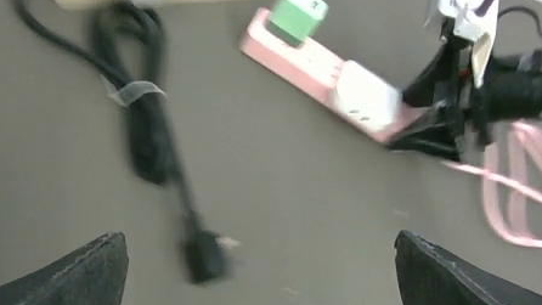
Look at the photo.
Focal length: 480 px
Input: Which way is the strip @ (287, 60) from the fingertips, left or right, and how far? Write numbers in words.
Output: Twenty-five millimetres right
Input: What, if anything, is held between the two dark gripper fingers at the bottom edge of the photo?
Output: Nothing; it is empty.
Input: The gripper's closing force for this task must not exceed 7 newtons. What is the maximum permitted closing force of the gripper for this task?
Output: 7 newtons.
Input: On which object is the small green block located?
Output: The green block is on one end of the pink and white bar.
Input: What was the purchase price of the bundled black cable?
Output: The purchase price of the cable cannot be determined from the photo.
